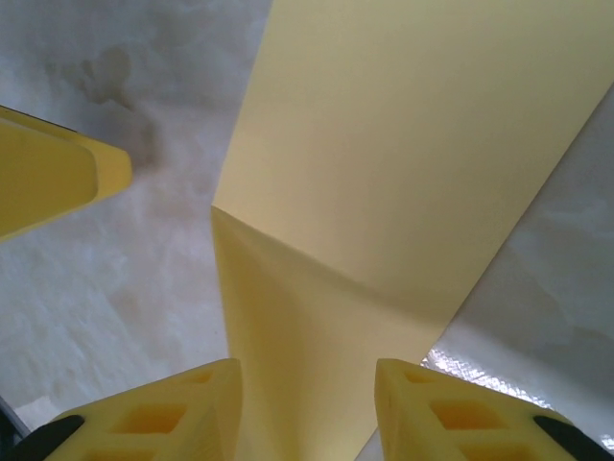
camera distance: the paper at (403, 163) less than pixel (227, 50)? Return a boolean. True
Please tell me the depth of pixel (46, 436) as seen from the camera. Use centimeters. Roughly 5.9 cm from the viewpoint.
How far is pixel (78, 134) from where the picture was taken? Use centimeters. The camera is 15.4 cm from pixel (78, 134).
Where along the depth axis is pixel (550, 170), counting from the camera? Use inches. It's 3.7 in away.
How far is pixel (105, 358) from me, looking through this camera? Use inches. About 8.7 in.
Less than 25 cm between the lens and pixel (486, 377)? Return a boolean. True
